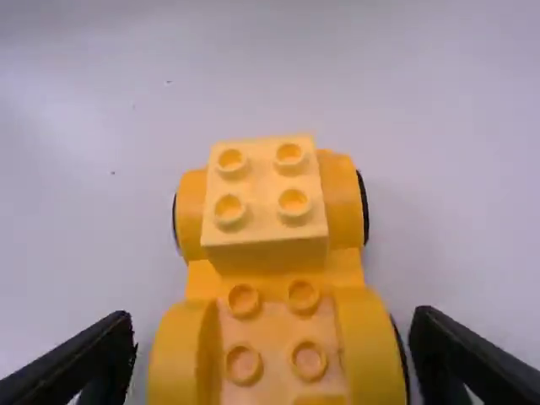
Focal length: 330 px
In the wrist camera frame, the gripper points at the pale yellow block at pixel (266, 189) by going up.
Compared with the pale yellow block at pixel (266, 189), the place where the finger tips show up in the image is lower.
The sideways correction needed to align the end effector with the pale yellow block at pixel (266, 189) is 0.2 cm to the left.
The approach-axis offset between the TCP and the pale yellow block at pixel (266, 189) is 1.1 cm.
